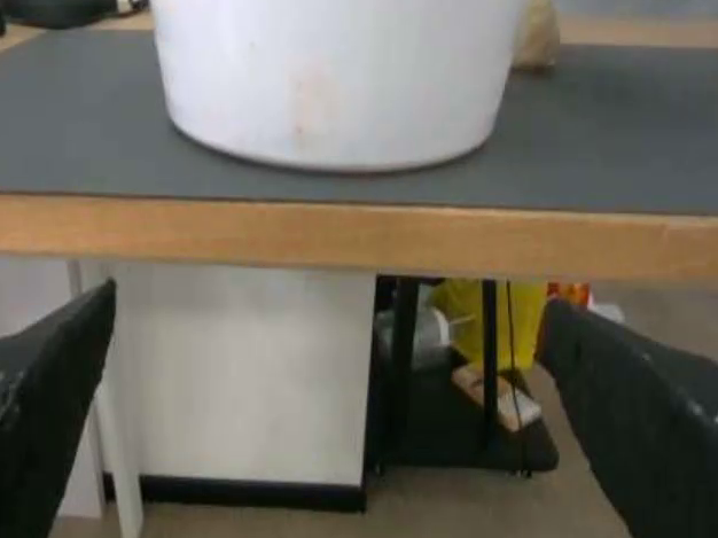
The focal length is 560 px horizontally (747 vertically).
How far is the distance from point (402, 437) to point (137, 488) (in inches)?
23.61

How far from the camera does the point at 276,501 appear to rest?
46.33 inches

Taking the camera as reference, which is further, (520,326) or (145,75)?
(520,326)

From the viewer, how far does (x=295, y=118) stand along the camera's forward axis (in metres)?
0.268

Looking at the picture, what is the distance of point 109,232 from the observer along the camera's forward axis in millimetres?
262

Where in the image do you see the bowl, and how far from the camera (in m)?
(342,29), 0.250 m

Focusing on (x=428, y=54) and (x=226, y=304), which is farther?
(x=226, y=304)

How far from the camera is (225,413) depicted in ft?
3.635

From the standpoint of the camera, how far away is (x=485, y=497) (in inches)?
50.54

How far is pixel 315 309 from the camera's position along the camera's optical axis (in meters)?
1.056

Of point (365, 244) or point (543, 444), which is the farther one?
point (543, 444)

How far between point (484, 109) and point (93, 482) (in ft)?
3.510

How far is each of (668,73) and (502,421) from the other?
94.0cm

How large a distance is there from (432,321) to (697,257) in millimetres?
1229

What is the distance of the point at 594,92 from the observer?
1.538 feet

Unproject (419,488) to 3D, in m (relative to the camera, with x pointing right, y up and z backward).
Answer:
(0.136, -0.375, -1.283)

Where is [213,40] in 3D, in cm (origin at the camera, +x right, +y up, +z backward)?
(-6.7, 8.0, -25.9)

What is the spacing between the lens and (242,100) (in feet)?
0.875
